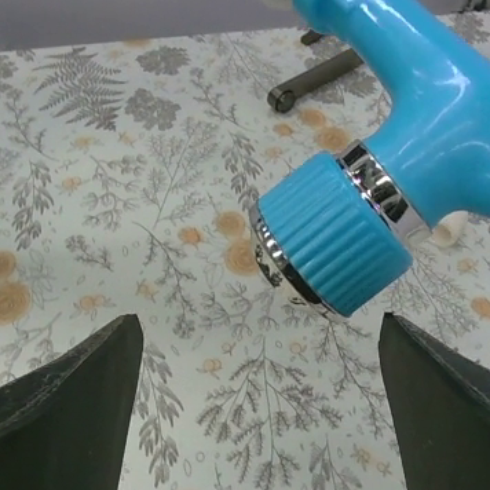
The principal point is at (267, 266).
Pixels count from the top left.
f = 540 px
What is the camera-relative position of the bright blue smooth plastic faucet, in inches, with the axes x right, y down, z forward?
1.7, -1.0, 4.7

